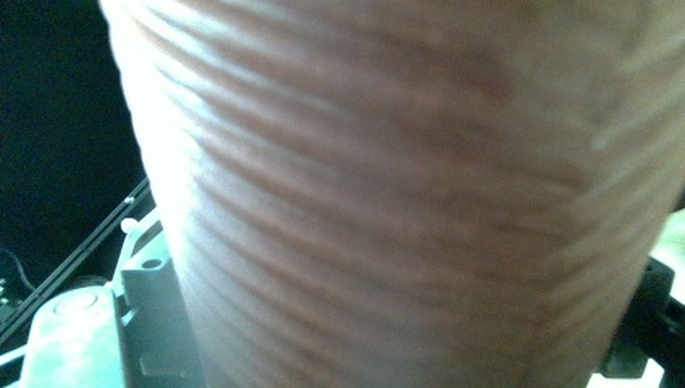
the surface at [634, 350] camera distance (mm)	70
